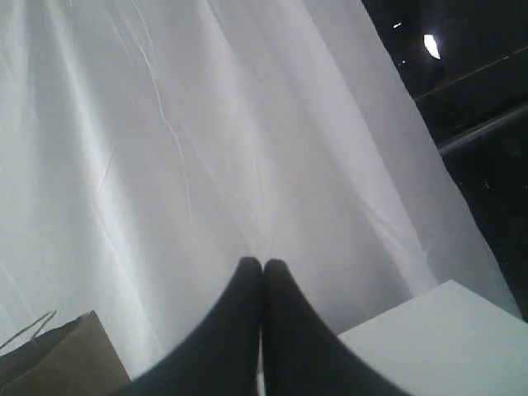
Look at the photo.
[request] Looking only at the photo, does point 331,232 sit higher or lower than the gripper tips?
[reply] Higher
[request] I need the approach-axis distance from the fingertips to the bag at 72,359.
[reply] Roughly 6.7 inches
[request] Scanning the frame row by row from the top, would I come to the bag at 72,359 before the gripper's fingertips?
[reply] No
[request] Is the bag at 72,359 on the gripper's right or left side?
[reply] Left
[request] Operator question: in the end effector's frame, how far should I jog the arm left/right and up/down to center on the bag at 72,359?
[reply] Left 6.2 inches, down 7.4 inches
